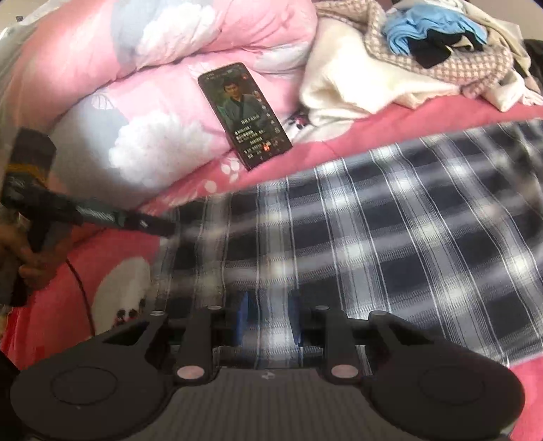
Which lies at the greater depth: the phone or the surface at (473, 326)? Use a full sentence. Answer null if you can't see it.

Comparing the phone with the surface at (473, 326), the object at greater depth is the phone.

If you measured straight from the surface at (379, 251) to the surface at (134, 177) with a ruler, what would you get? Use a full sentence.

The vector from the surface at (379, 251) to the surface at (134, 177) has a length of 304 mm.

